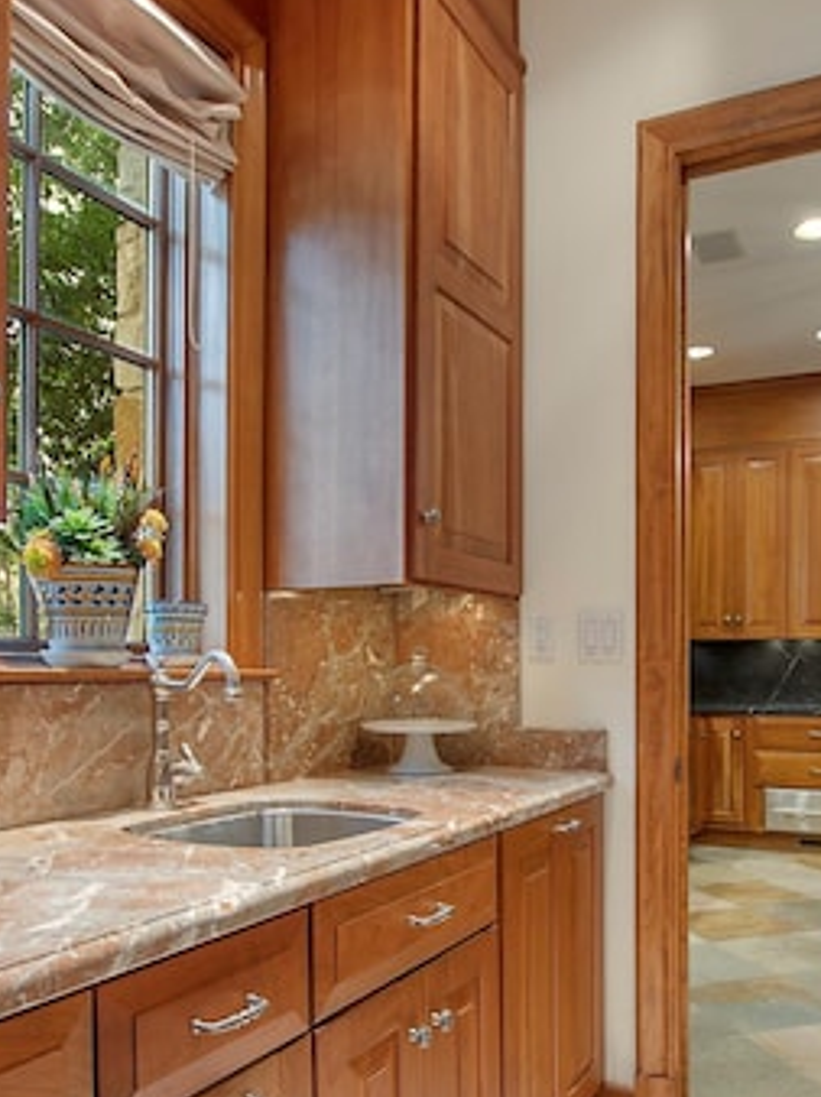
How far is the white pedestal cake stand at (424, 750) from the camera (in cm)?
240.4
